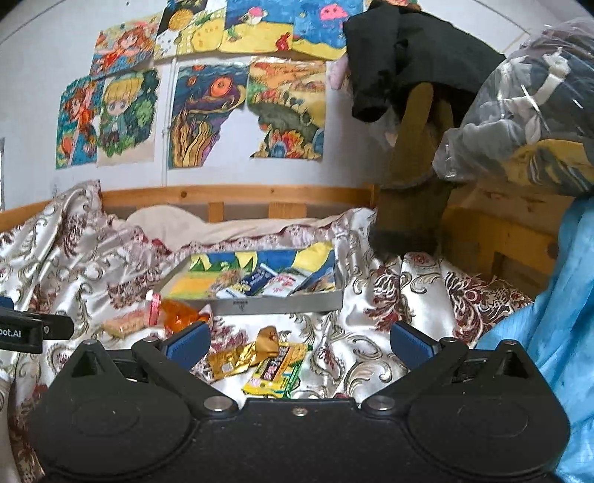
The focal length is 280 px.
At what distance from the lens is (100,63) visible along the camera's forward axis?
664 millimetres

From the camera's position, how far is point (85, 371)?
0.209 feet

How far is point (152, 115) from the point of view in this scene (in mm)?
771

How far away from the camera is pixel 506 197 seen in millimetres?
386

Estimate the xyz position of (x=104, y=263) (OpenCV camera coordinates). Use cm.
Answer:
(-45.9, 1.6, 53.5)

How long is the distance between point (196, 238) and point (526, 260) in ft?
2.508

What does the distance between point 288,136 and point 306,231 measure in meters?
0.346

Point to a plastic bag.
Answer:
(520, 104)

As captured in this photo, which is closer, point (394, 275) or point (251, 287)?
point (394, 275)

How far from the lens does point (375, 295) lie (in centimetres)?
45.4

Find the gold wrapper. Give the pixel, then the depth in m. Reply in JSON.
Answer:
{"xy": [246, 354], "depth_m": 0.344}

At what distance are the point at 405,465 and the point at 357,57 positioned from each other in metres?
0.660

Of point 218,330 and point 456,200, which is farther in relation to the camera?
point 456,200

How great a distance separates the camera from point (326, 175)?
0.896 metres

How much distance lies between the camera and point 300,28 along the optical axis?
2.385 ft

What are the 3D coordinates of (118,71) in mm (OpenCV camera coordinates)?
(-678, -689, 694)

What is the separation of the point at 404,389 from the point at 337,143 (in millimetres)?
911

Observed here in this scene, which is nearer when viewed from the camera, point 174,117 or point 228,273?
point 228,273

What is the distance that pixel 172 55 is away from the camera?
70.3 centimetres
